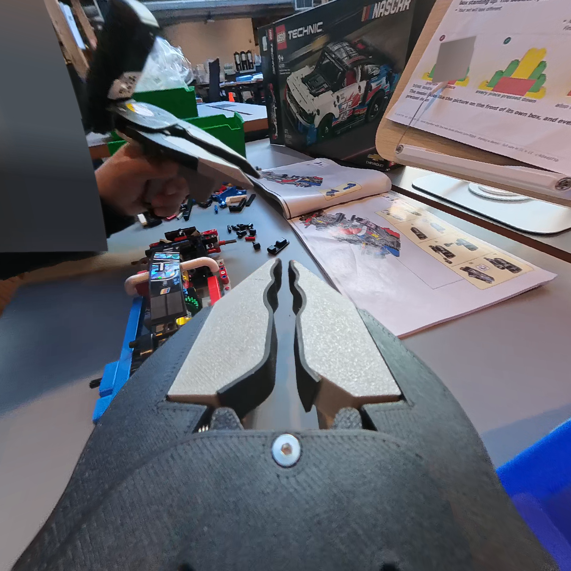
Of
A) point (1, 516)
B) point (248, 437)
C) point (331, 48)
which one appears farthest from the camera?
point (331, 48)

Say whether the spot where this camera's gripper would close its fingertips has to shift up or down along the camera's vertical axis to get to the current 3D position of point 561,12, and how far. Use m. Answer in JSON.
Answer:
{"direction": "up", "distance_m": 0.259}

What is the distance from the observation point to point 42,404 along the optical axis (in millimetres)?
191

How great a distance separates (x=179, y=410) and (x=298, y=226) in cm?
32.4

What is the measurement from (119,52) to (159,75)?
64.9cm

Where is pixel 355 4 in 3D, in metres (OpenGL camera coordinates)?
(0.119, 0.481, -0.410)

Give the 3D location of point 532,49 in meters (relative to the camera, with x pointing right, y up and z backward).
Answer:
(0.263, 0.251, -0.255)

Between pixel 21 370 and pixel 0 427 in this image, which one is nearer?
pixel 0 427

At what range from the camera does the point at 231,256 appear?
0.322 meters

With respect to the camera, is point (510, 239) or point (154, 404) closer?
point (154, 404)

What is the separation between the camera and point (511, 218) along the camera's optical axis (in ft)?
1.046

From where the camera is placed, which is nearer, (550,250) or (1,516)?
(1,516)

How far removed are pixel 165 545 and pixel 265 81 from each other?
0.890 metres

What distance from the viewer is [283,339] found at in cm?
21.5

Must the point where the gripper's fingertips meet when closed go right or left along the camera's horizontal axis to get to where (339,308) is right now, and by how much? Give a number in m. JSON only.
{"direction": "right", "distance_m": 0.022}

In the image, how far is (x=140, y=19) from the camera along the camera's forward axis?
0.670ft

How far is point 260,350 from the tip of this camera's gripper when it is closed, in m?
0.084

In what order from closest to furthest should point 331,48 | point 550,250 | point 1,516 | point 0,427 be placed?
1. point 1,516
2. point 0,427
3. point 550,250
4. point 331,48

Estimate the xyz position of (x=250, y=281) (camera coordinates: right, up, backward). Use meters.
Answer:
(-0.016, 0.002, -0.112)

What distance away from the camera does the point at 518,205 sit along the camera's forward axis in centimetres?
34.2

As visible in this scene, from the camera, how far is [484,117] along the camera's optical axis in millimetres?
284

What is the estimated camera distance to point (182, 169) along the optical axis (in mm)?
278

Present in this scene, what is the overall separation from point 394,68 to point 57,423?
0.628m

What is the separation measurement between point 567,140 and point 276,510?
1.246 feet

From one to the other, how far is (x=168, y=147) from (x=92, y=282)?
19.9 centimetres

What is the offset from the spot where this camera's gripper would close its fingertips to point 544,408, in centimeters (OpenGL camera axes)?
(16.9, -9.4, -0.3)

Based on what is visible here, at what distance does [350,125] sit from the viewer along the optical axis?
524 mm
